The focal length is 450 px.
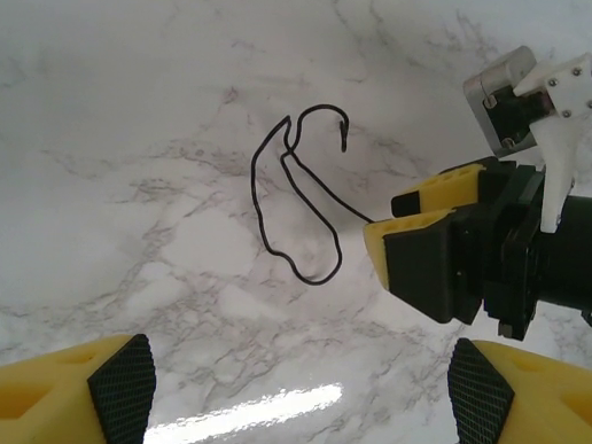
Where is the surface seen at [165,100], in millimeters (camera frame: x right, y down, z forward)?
(-79, -74, 272)

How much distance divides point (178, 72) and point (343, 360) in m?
0.222

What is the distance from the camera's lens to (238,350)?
28.1cm

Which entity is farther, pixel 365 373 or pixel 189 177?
pixel 365 373

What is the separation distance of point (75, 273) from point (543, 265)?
9.44 inches

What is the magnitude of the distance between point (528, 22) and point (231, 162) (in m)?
0.368

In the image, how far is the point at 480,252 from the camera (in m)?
0.213

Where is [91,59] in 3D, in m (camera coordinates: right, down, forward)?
(-0.117, -0.093, 0.254)

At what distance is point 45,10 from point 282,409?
0.276 metres

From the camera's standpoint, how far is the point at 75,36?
25.1 centimetres

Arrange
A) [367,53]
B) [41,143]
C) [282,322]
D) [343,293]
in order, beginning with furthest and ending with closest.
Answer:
[367,53] → [343,293] → [282,322] → [41,143]

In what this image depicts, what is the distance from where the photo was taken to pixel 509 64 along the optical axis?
0.189 m

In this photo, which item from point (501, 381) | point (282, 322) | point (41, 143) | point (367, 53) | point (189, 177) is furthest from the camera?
point (367, 53)

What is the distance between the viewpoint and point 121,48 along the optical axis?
0.262 metres

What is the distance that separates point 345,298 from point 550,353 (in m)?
0.248

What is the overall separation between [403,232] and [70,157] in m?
0.184

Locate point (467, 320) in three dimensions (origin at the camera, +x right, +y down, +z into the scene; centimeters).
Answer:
(9.1, 5.2, 23.5)

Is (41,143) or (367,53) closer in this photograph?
(41,143)

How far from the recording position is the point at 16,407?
0.074m

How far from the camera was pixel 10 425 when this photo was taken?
0.061 m

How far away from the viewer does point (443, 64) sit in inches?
15.40

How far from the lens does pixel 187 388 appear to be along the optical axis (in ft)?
0.867

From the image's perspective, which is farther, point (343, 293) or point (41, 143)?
point (343, 293)
